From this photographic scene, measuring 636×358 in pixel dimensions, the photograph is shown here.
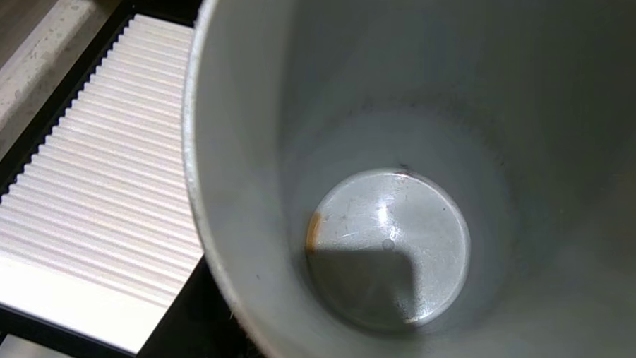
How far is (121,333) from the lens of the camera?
0.17 meters

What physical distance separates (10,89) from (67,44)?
3.9 centimetres

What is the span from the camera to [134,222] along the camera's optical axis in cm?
18.7

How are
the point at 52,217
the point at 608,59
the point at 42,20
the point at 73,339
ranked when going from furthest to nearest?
1. the point at 42,20
2. the point at 52,217
3. the point at 73,339
4. the point at 608,59

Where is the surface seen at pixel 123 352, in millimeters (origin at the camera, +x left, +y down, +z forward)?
(68, 61, 165)

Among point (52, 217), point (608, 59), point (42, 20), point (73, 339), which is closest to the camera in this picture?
point (608, 59)

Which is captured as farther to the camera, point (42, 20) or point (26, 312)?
point (42, 20)

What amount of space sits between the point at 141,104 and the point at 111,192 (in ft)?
0.14

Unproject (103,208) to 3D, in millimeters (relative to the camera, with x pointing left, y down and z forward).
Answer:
(84, 12, 191)

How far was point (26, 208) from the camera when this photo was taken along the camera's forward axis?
19.4 cm

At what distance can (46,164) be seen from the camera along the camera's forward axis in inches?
8.05

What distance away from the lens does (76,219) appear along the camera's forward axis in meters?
0.19

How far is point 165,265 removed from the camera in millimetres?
179

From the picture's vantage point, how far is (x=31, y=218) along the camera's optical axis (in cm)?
19.2

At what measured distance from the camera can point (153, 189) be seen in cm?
19.5

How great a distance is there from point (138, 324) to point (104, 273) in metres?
0.03

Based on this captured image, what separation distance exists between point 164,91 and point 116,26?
0.159ft

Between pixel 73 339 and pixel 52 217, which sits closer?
pixel 73 339

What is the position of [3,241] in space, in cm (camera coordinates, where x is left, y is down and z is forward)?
(12.0, 2.5, 18.8)

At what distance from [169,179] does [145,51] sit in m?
0.07

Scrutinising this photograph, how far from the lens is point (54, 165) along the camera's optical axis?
0.20m

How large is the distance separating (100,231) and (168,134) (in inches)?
1.91
